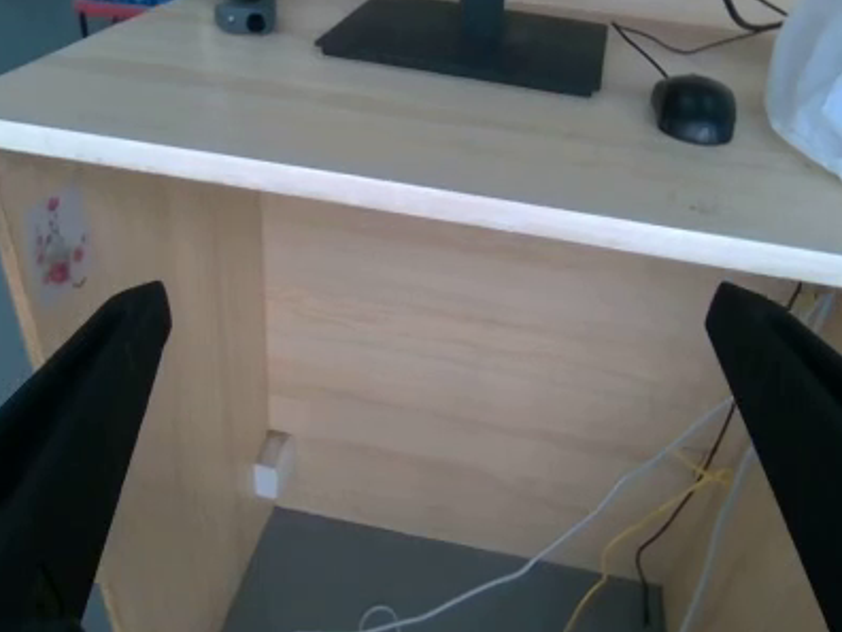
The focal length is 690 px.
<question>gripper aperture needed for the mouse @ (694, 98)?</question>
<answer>around 49 millimeters</answer>
